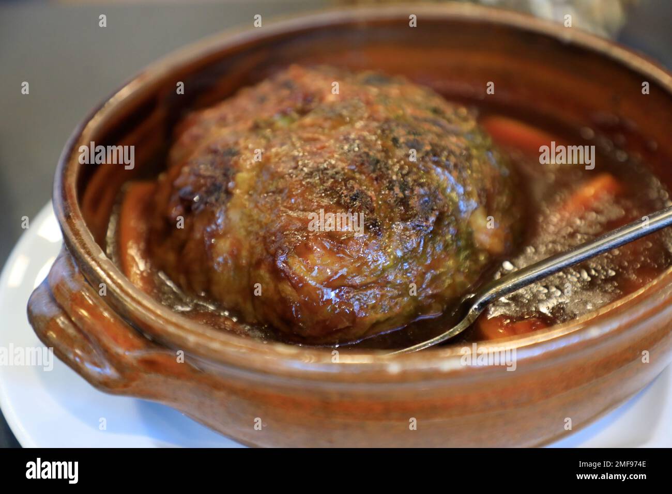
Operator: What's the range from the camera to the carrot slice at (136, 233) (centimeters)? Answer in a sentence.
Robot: From where the picture was taken, the carrot slice at (136, 233) is about 32.0 centimeters away.
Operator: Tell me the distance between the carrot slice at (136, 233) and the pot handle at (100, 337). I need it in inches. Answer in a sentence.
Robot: The estimated distance from the pot handle at (100, 337) to the carrot slice at (136, 233) is 2.9 inches.
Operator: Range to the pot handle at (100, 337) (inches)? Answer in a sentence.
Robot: Looking through the camera, the pot handle at (100, 337) is about 9.9 inches away.
